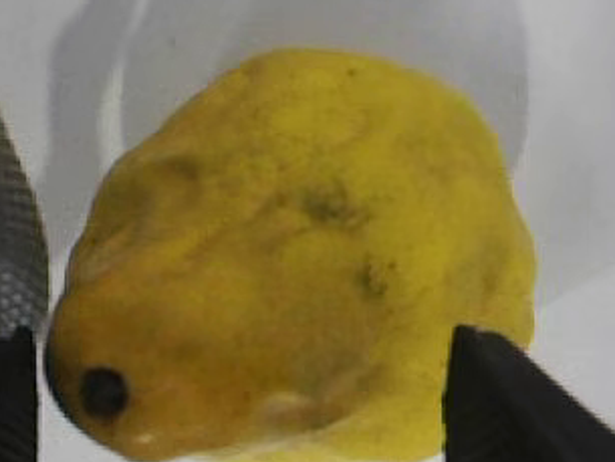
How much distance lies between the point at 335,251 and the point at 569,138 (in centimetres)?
7.7

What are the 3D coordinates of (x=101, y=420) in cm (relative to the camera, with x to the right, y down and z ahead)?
(-2.5, 2.3, 11.8)

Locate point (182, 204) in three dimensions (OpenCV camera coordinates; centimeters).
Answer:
(-1.7, -0.4, 13.6)

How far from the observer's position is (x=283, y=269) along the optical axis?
129mm

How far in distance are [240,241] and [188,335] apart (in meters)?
0.02

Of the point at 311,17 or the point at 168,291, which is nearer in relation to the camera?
the point at 168,291

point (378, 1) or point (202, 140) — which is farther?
point (378, 1)

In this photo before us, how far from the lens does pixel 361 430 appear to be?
14.5 cm

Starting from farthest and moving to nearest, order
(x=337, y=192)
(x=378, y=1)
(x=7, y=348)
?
(x=378, y=1) → (x=337, y=192) → (x=7, y=348)

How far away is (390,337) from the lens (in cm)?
13.9

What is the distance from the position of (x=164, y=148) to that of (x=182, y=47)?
0.05m

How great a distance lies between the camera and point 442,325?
0.15m

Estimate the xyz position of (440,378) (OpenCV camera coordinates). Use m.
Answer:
(0.019, 0.021, 0.147)

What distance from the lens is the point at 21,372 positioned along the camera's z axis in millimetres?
109

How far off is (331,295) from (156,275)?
0.95 inches

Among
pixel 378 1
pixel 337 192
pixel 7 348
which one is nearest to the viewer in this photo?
pixel 7 348

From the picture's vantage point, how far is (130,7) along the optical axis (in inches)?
7.56

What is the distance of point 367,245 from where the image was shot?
0.14 meters

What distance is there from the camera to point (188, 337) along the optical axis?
4.65 inches

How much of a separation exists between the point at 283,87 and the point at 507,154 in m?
0.06

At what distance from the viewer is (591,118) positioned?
0.632ft

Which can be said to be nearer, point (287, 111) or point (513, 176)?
point (287, 111)

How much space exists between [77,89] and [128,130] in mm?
13
